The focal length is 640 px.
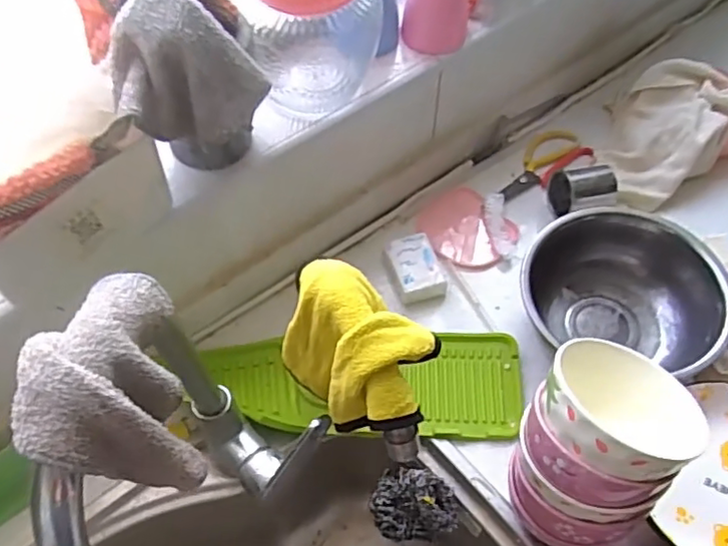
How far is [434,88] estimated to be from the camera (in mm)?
723

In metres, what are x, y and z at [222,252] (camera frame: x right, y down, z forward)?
(-0.142, -0.018, 0.650)

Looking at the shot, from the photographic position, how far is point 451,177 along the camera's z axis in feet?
2.64

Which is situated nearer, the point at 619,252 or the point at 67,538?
the point at 67,538

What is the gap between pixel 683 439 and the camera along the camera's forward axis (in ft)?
1.43

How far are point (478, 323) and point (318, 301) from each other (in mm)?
325

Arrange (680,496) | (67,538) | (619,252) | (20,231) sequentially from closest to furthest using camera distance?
(67,538)
(20,231)
(680,496)
(619,252)

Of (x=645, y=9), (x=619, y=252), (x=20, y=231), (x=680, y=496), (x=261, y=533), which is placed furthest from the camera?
(x=645, y=9)

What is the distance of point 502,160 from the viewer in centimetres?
82.7

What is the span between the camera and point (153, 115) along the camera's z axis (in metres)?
0.49

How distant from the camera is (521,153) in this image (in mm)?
833

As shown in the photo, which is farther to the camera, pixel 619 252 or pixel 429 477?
pixel 619 252

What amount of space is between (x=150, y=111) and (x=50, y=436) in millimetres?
284

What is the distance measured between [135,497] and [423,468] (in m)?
0.28

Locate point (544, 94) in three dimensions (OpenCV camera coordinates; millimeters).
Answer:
(233, -225, 862)

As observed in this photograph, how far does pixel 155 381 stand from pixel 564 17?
2.142 ft

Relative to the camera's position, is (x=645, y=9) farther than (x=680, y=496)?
Yes

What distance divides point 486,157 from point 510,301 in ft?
0.67

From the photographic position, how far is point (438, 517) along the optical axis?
1.867 ft

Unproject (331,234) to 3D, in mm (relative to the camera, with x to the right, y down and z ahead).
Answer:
(-36, -40, 735)

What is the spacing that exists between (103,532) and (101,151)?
0.34 meters

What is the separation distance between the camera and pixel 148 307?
347 mm

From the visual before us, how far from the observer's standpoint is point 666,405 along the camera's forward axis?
46.2cm
